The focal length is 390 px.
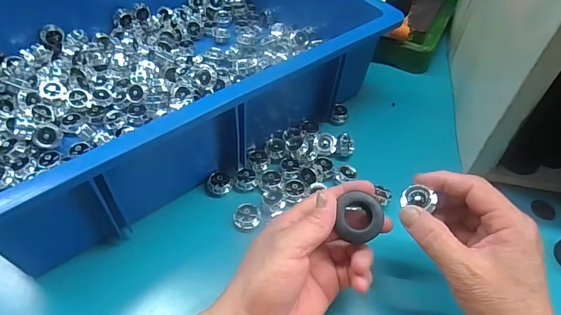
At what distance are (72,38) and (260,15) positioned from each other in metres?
0.261

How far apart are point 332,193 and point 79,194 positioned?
0.181 metres

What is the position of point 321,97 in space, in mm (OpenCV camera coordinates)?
(47, -68, 439)

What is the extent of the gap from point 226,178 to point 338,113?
16.6cm

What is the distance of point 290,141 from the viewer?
40.9cm

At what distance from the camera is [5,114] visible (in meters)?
0.390

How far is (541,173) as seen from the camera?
0.411 m

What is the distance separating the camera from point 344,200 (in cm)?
28.4

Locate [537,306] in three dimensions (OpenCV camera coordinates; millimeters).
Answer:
(159, 92, 239)

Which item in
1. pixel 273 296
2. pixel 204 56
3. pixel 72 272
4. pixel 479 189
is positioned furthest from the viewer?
pixel 204 56

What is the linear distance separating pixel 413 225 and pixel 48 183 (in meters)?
0.249

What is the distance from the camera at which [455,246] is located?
0.259 metres

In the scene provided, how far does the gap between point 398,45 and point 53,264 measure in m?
0.483

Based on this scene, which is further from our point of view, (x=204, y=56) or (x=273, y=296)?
(x=204, y=56)

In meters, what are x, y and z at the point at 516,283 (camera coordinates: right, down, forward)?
(0.148, 0.080, 0.244)

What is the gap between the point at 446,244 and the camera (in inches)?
10.20

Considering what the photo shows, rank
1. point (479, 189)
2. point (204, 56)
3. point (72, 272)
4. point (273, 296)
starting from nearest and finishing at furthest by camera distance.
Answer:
point (273, 296), point (479, 189), point (72, 272), point (204, 56)

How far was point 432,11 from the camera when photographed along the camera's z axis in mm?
558

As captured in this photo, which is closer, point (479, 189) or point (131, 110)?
point (479, 189)

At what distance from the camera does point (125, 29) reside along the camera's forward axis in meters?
0.525

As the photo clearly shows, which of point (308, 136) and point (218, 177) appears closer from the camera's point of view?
point (218, 177)

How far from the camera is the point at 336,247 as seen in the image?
30.6 cm

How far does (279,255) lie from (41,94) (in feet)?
1.097
